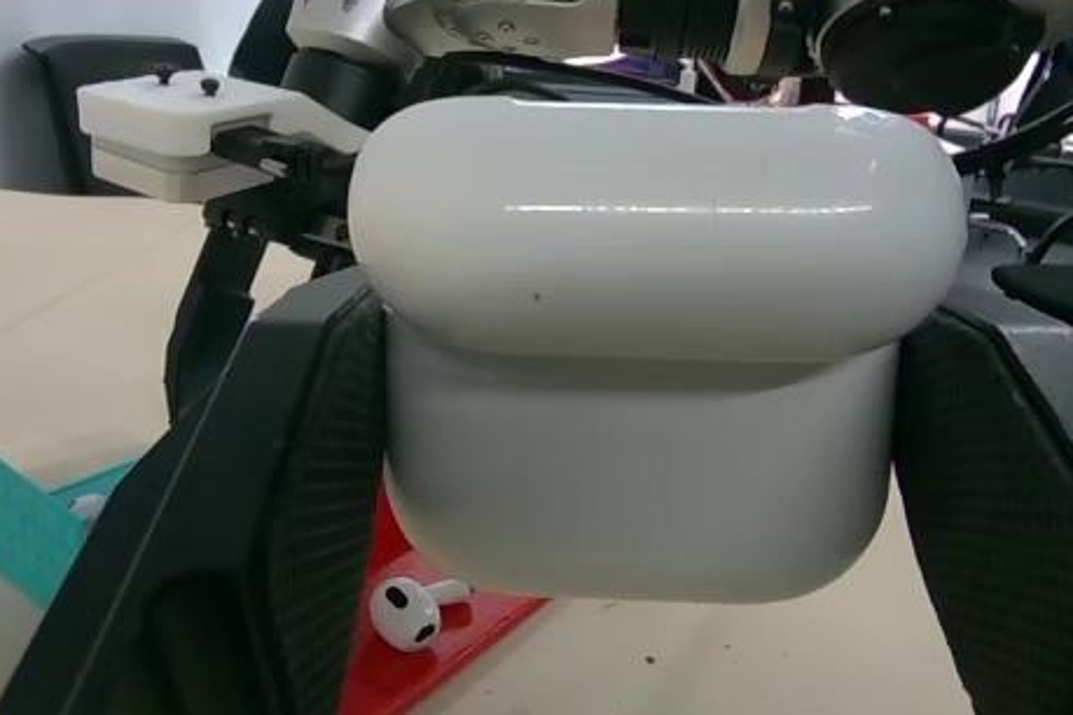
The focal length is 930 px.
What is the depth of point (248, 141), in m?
0.233
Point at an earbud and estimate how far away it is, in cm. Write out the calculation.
Location: (403, 608)
Opposite edges: (386, 579), (440, 624)
Size in the image = √((440 - 386)² + (624 - 579)²) = 70 px
Actual size ≈ 1.8 cm
Distance from the camera = focal length × actual size / size in the image = 930 × 1.8 / 70 = 23.9 cm
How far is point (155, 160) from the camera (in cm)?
23.0
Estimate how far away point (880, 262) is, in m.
0.074
